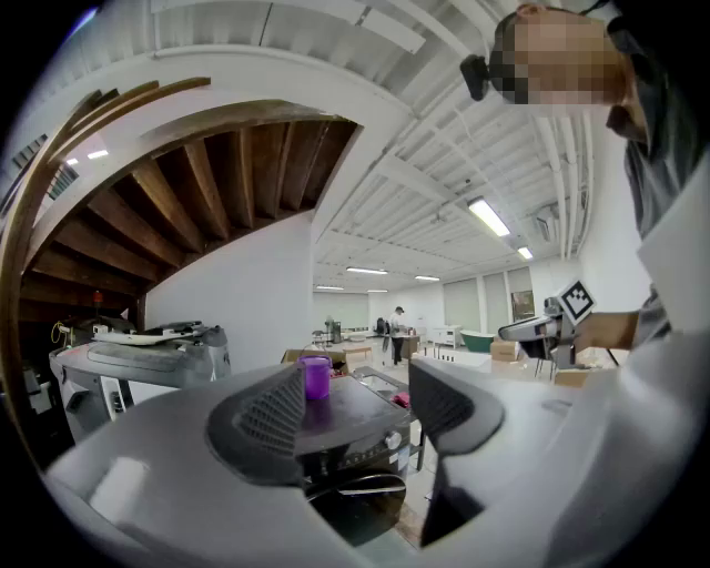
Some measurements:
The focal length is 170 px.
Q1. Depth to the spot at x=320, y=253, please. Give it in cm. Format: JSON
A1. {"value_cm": 365.5}

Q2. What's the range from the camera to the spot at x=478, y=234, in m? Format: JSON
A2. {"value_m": 2.640}

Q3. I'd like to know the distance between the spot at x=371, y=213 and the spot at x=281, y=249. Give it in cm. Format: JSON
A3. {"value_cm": 129.9}

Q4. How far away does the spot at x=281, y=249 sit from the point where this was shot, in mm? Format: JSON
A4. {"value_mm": 1706}

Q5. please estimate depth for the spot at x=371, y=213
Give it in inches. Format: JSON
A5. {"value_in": 88.1}

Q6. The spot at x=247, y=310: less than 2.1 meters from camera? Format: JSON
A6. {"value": true}

